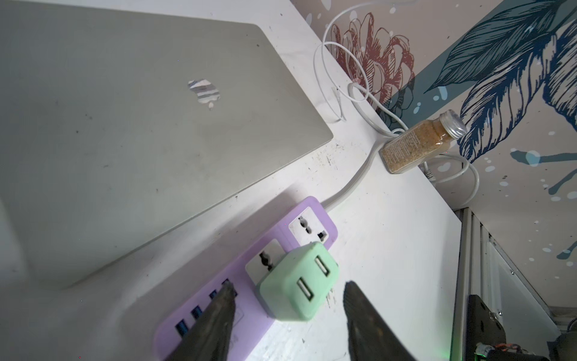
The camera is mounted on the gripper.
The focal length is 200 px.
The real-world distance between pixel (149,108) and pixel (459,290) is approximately 47.8 cm.
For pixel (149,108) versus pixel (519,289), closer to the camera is pixel (149,108).
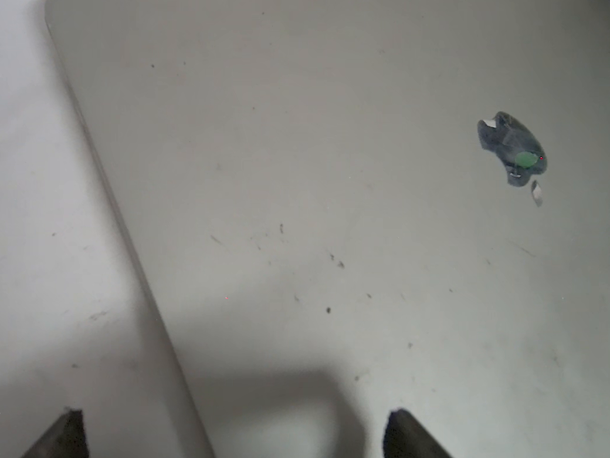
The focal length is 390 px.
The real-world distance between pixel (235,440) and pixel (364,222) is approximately 7.1 cm.
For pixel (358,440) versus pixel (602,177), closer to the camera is pixel (358,440).
